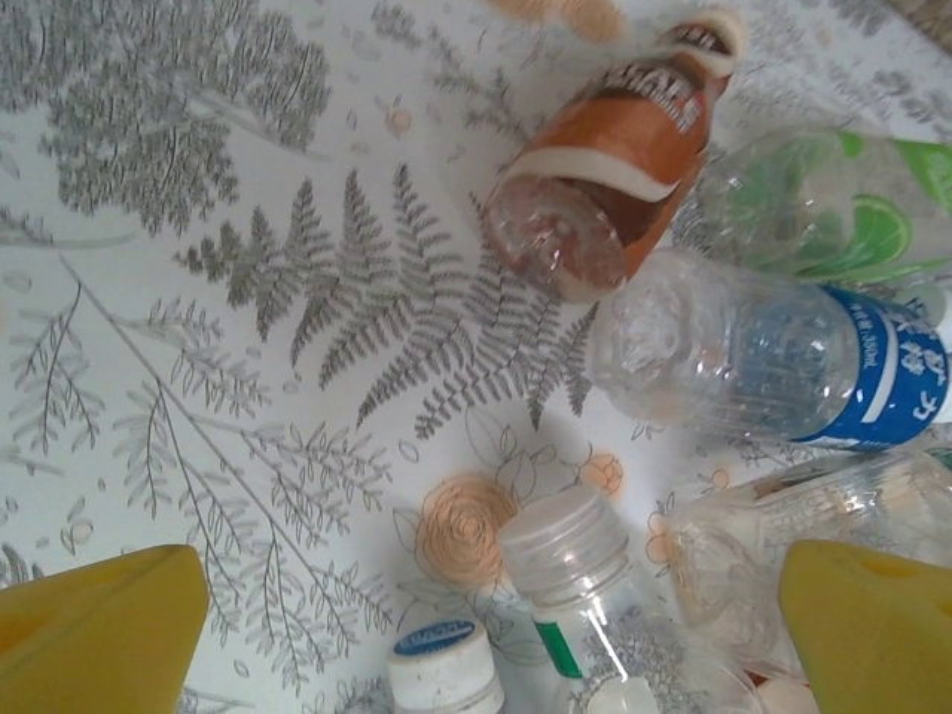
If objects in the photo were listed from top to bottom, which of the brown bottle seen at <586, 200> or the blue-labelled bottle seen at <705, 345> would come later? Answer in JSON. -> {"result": "the blue-labelled bottle"}
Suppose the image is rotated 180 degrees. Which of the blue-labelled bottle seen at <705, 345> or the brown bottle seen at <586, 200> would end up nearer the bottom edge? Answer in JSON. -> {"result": "the brown bottle"}
